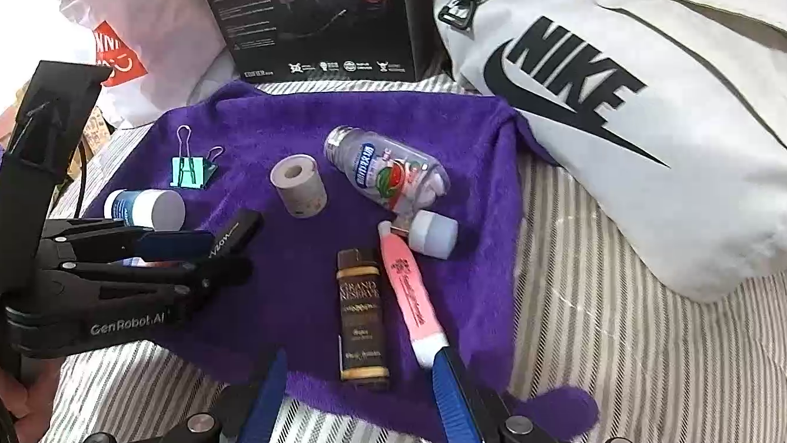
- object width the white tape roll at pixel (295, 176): 2.8 cm
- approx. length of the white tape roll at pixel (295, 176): 4.1 cm
